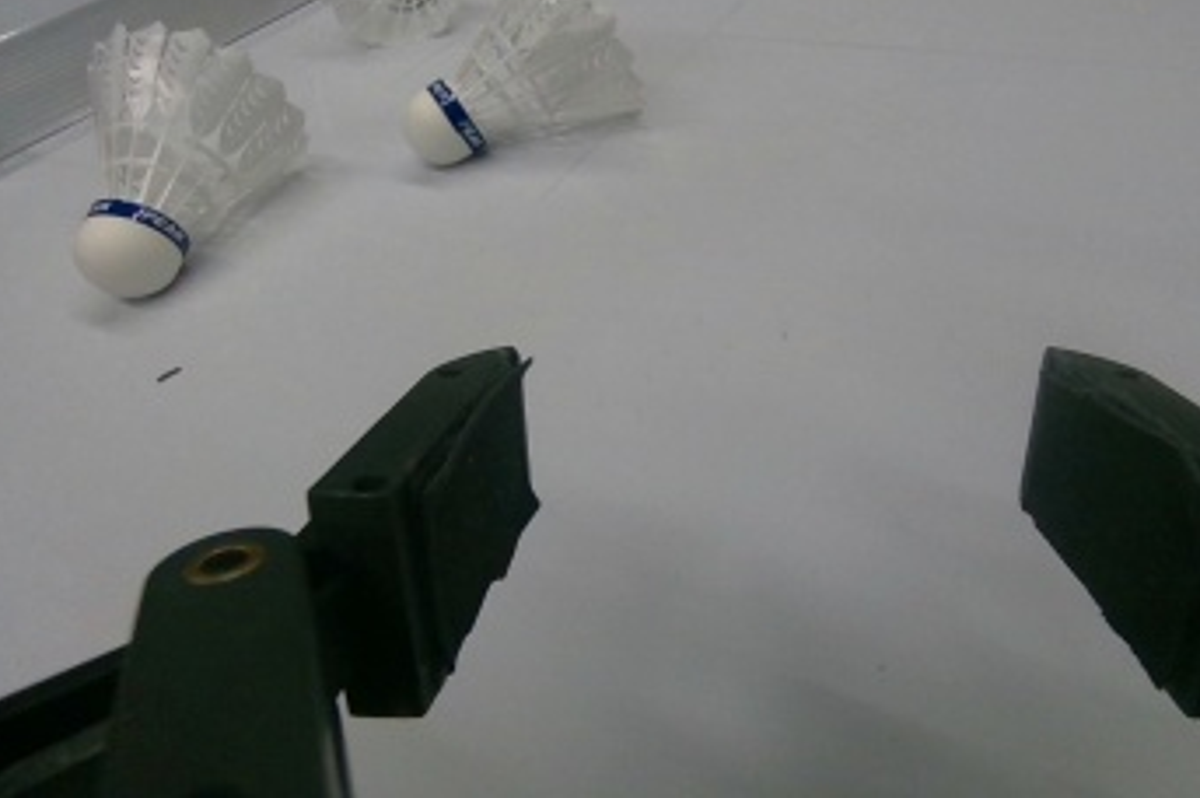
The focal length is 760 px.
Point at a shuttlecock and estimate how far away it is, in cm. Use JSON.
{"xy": [201, 127], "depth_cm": 23.2}
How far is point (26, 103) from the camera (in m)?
0.347
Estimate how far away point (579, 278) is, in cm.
21.5
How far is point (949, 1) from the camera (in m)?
0.333
